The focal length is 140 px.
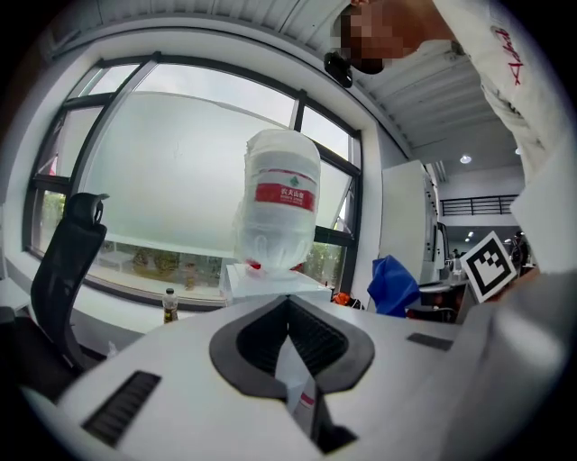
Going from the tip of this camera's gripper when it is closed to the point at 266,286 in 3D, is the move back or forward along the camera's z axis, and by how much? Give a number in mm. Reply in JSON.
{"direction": "forward", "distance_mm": 223}

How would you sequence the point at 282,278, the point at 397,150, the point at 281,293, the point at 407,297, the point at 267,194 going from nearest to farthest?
1. the point at 407,297
2. the point at 281,293
3. the point at 267,194
4. the point at 282,278
5. the point at 397,150

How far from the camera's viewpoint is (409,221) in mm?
937

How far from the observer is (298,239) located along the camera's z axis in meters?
0.384

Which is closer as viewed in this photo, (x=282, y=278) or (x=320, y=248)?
(x=282, y=278)

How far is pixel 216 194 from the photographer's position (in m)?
0.874

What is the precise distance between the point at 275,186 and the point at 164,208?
0.872 metres

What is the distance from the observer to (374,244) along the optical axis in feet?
3.957

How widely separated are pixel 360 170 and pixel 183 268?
198.0 cm

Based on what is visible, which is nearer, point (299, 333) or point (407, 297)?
point (299, 333)

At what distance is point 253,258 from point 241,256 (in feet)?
0.135

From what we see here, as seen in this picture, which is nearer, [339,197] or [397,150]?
[339,197]

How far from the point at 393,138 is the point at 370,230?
5.271 feet

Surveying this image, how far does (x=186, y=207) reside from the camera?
785mm

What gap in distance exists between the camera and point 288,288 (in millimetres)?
339

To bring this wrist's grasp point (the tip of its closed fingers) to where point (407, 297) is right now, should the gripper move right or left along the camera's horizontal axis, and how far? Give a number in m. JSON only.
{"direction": "right", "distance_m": 0.154}

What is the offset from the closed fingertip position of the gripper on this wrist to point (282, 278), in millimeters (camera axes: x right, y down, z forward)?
(-26, 94, 283)

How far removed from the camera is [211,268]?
0.885 meters

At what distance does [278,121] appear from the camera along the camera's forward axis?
3.506 ft

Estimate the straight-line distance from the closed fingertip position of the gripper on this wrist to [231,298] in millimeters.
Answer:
237

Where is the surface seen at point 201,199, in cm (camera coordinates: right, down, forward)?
(-59.7, -20.7, 82.9)

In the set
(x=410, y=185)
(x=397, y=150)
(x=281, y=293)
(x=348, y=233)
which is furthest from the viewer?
(x=397, y=150)

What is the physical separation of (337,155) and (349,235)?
86.9 centimetres

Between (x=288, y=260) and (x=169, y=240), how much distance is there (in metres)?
0.869

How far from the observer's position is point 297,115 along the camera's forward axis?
1.058m

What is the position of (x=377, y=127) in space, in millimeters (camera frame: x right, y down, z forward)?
(1108, -1285, 1286)

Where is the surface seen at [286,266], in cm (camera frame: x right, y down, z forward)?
(-0.8, 11.3, 40.2)
